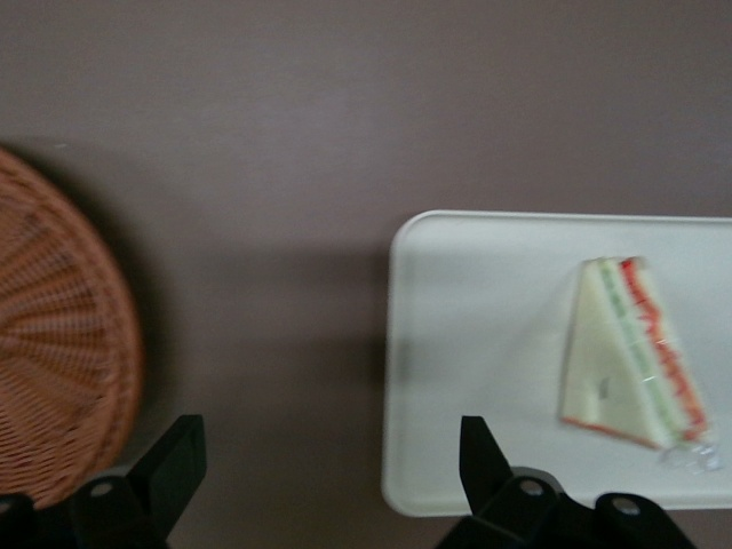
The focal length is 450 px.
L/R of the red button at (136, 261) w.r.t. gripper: no red button in view
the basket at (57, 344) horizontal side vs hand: left
